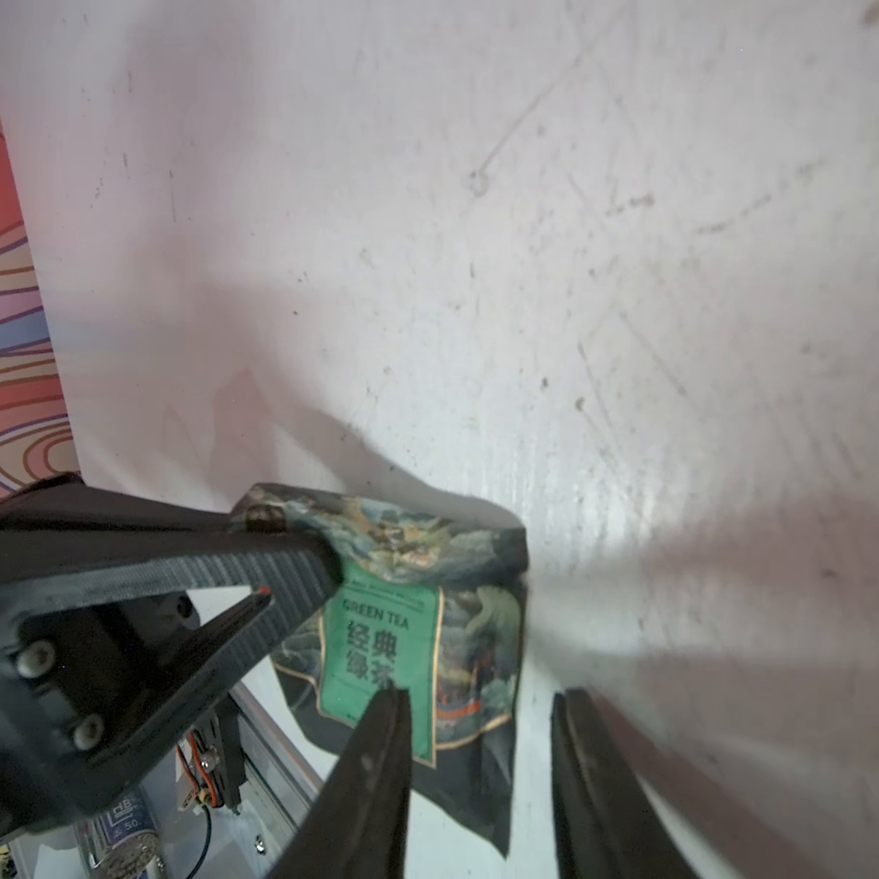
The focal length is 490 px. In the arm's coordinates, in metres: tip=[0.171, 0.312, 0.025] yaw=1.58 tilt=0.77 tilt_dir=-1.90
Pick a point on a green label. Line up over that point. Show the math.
Green label: pixel (379, 617)
Going straight down, the gripper lands at: (540, 678)
Offset right in the image ≈ -0.040 m
Offset up in the image ≈ 0.003 m
Image right, in the arm's axes = (cos(yaw), sin(yaw)) = (cos(1.58), sin(1.58)) = (-0.009, 1.000)
Image up, in the arm's axes = (-sin(yaw), cos(yaw)) = (-1.000, -0.009)
Move = offset right × image right + offset up × image up = -0.040 × (-0.009, 1.000) + 0.003 × (-1.000, -0.009) = (-0.003, -0.040) m
New position = tip + move = (0.171, 0.312) + (-0.003, -0.040) = (0.168, 0.272) m
Length of the move = √((-0.003)² + (-0.040)²) = 0.040 m
Lined up already (within 0.02 m)? 0.040 ≥ 0.02, so no
